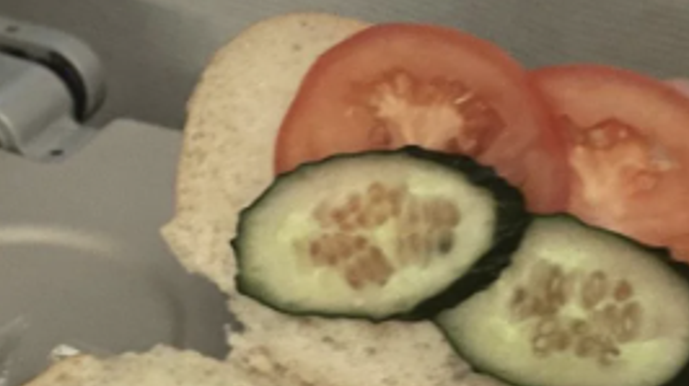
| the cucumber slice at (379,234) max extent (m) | 0.05 |
